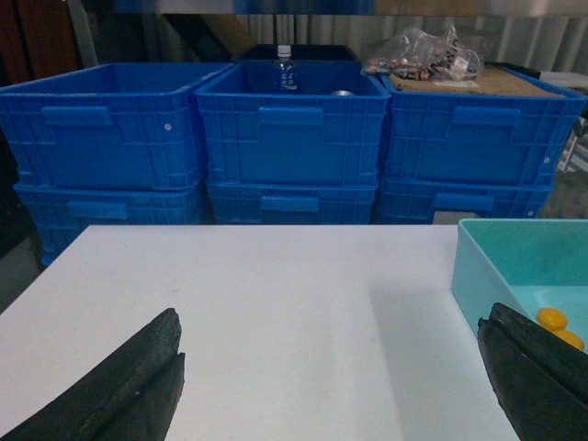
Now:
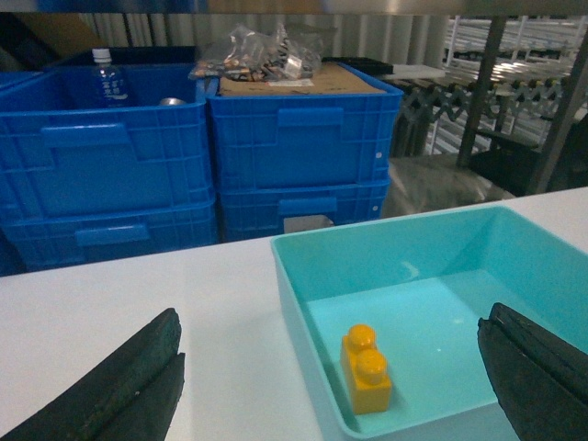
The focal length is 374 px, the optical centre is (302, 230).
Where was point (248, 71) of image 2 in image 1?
[416, 70]
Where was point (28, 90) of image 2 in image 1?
[229, 77]
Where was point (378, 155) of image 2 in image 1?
[546, 160]
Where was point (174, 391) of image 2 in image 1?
on the gripper
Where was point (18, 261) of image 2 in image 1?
[210, 215]
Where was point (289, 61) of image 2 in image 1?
[456, 62]
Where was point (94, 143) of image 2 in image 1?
[295, 123]
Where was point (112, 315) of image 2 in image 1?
[299, 268]
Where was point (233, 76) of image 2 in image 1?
[402, 74]
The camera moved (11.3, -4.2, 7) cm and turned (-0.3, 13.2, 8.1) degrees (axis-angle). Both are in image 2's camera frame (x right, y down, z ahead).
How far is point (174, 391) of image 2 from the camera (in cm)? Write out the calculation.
In image 1: it moves with the camera, so can't triangulate
Estimated depth ≈ 9.8 cm
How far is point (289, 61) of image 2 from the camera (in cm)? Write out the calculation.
In image 1: (456, 62)
Lens distortion: small
Corrected for the turn = (456, 62) rotated by (0.3, -13.2, -8.1) degrees = (340, 56)
Shift in x = 340 - 289 = 51 px
Pixels from centre = 340 - 302 = 38 px
Depth = (focal length × move right - pixels from centre × move ahead) / shift = (374 × 11.3 - 38 × 7) / 51 = (4226.2 - 266) / 51 = 3960.2 / 51 = 77.7 cm
